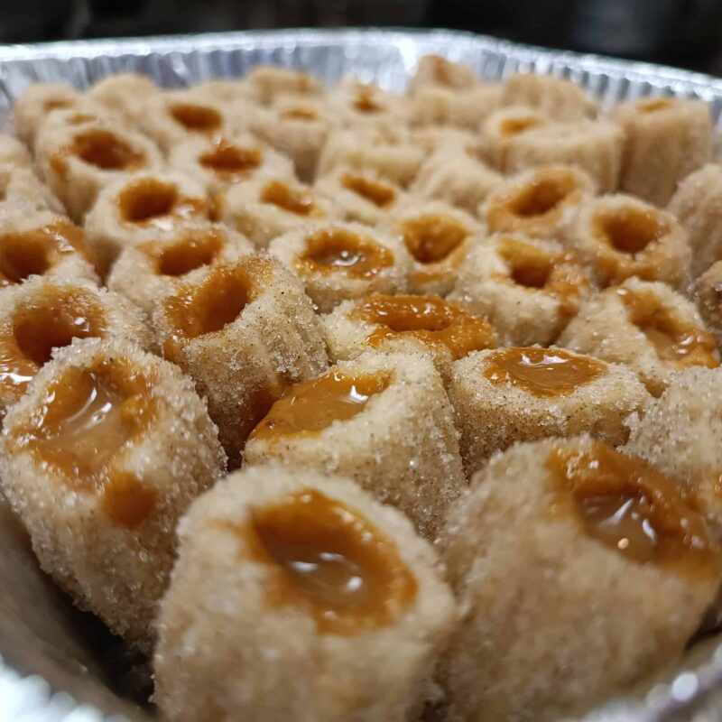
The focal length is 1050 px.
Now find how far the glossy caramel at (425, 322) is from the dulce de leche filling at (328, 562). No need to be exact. ~6 cm
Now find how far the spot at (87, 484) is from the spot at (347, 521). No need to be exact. ~3 cm
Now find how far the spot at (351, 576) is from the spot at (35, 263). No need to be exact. ~9 cm
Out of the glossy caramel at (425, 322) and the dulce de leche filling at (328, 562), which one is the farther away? The more distant is the glossy caramel.
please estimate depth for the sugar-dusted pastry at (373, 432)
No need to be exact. About 14 cm from the camera.
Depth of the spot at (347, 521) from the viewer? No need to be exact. It's roughly 12 cm from the lens.
